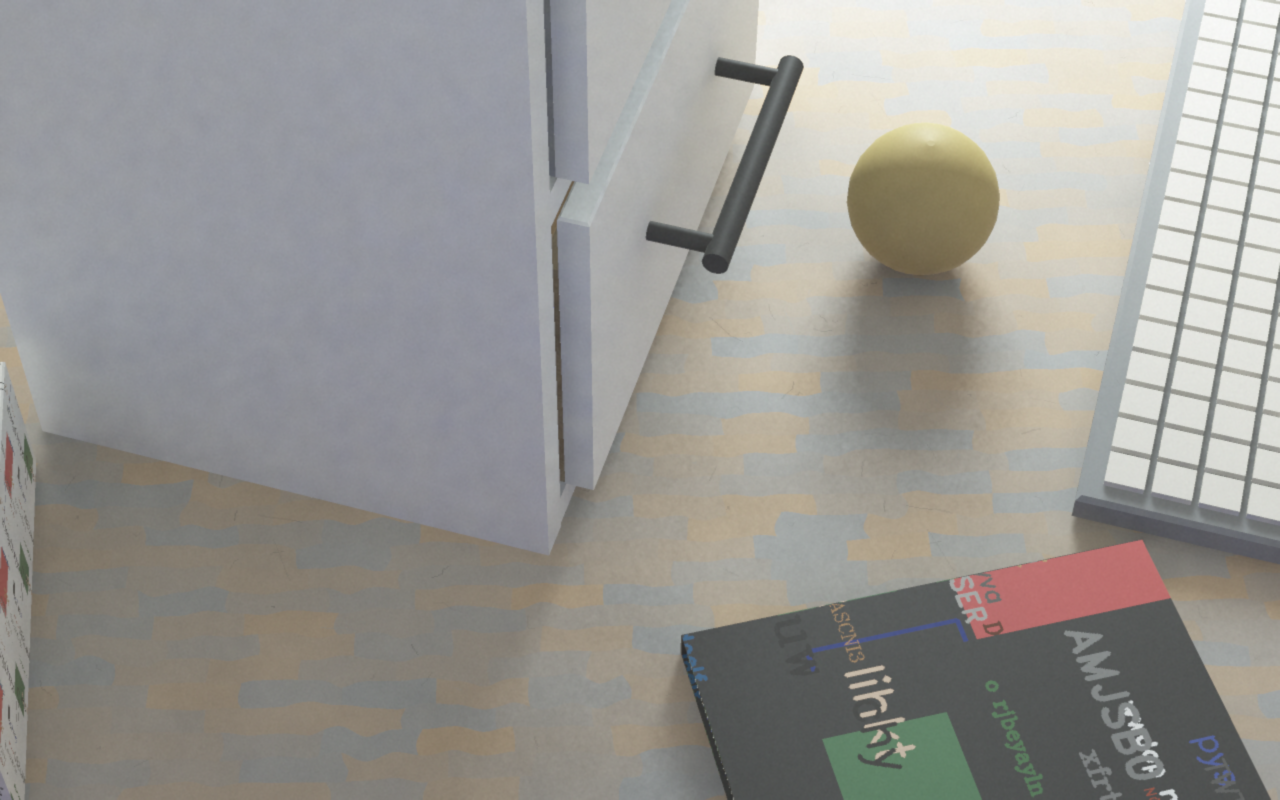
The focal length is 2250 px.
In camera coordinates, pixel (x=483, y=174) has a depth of 75 cm.
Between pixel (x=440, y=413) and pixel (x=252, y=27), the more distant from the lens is pixel (x=440, y=413).
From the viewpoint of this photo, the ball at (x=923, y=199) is 95 cm away.
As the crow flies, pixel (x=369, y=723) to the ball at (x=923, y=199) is 32 cm.
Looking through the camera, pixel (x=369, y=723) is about 85 cm away.
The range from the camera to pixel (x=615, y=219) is 83 cm.
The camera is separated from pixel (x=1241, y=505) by 90 cm.
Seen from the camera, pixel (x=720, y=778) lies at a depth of 83 cm.
